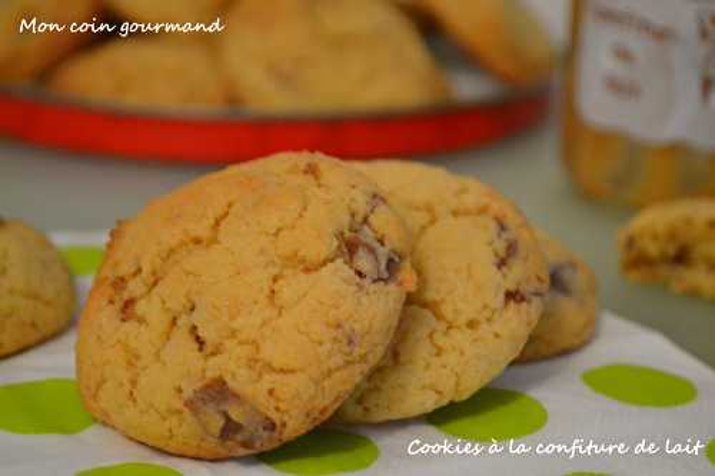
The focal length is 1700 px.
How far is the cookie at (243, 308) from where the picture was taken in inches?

12.9 in

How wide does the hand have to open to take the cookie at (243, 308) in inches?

2.8 in

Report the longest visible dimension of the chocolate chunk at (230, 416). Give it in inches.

0.7 in

